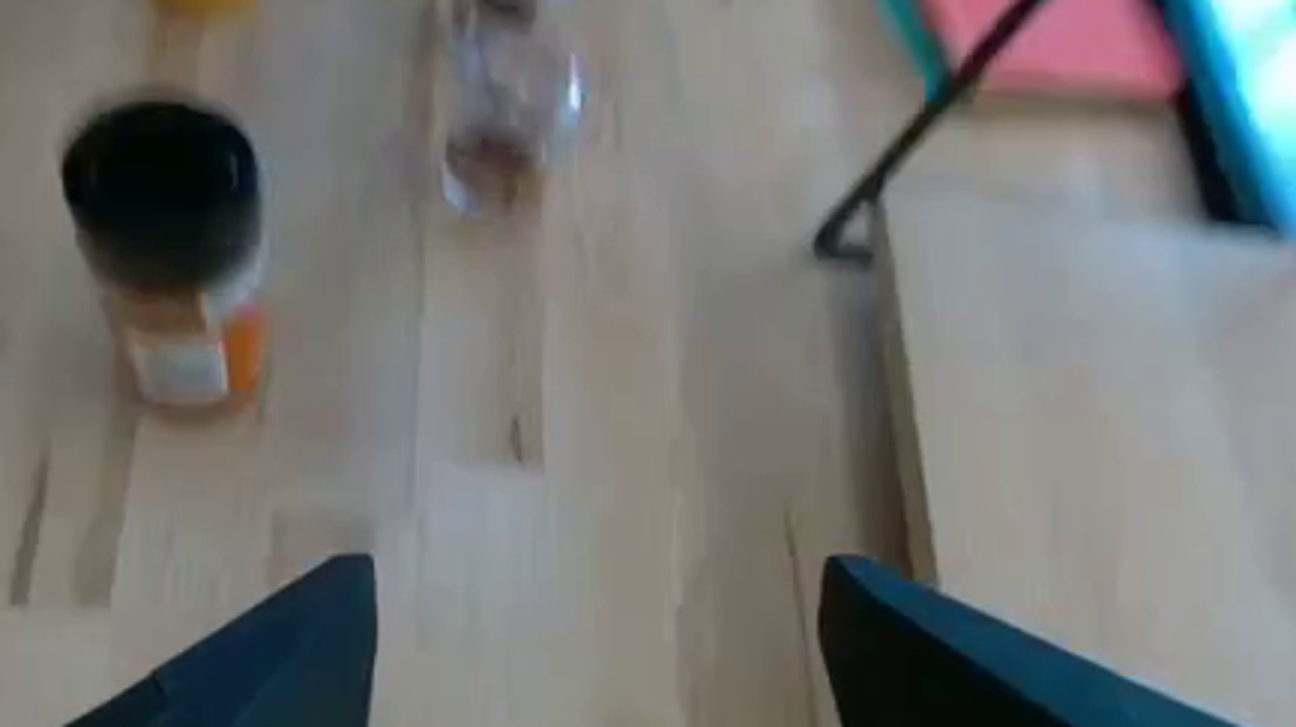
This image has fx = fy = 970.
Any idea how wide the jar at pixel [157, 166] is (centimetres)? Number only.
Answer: 4.0
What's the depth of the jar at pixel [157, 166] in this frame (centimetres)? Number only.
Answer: 22.1
